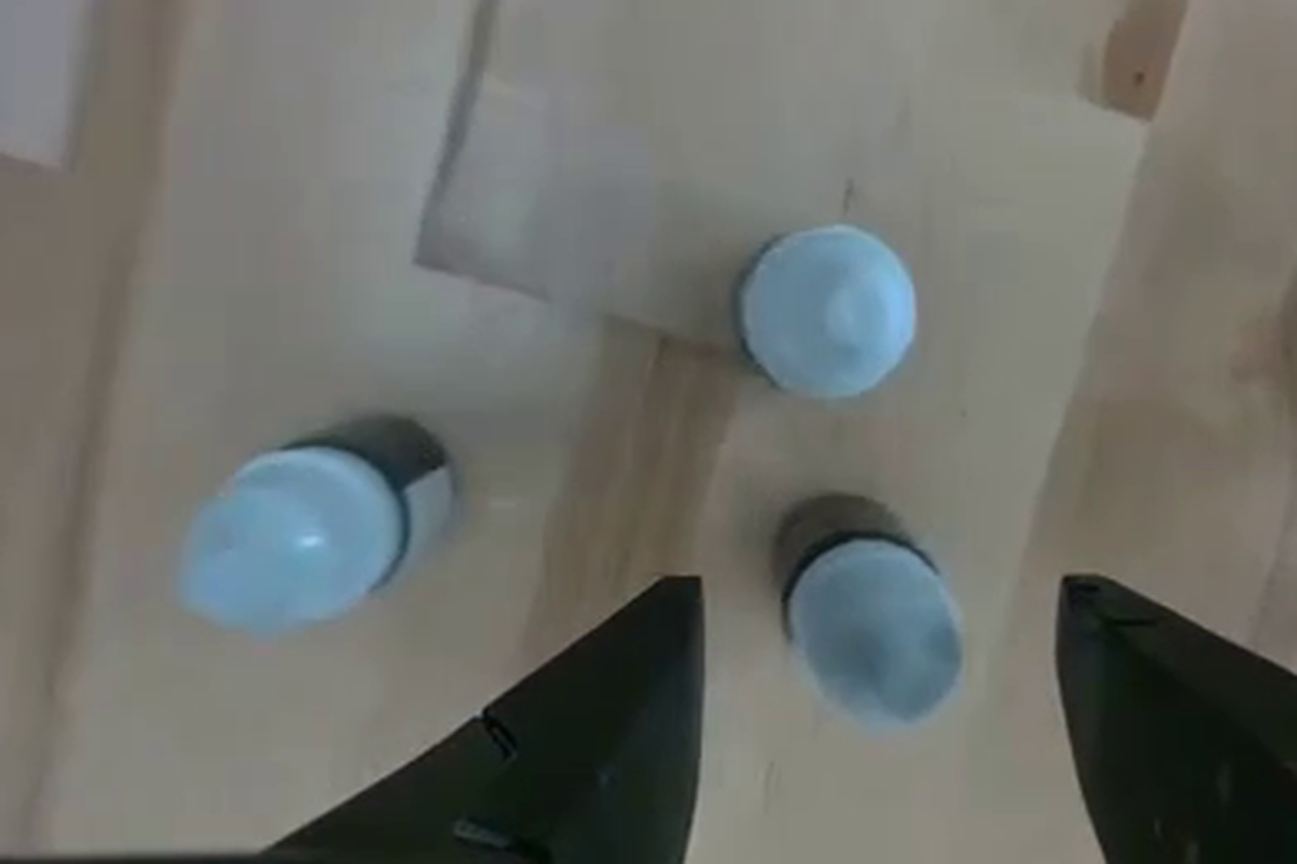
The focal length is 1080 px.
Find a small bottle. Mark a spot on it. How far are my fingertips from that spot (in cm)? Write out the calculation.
Where the fingertips would meet: pixel (903, 637), depth ≈ 10.9 cm
Small bottle: pixel (325, 518), depth ≈ 10.3 cm
Forward = object depth − fingertip depth = 10.3 − 10.9 = -0.6 cm
Right of the fingertips ≈ -5.6 cm
Down from the fingertips ≈ -1.2 cm
Distance = √(forward² + right² + down²) = √((-0.6)² + (-5.6)² + (-1.2)²) = 5.8 cm
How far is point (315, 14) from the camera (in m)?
0.131
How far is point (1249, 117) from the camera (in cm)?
14.3
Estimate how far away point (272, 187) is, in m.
0.133
